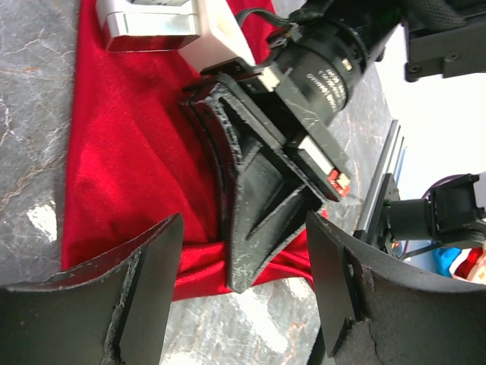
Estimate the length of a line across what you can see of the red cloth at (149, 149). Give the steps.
Actual span: about 7.9 cm
Opposite edges: (69, 145), (204, 153)
Span in the image = sqrt((204 - 69)^2 + (153 - 145)^2) = 135 px
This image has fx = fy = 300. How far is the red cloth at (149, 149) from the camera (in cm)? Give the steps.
Depth = focal length * actual span / span in the image = 300 * 7.9 / 135 = 17.6 cm
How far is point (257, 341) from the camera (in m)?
0.218
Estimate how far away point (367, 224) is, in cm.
42.5
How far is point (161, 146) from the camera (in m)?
0.174
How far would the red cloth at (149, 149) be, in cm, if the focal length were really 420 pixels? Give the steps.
Depth = focal length * actual span / span in the image = 420 * 7.9 / 135 = 24.6 cm
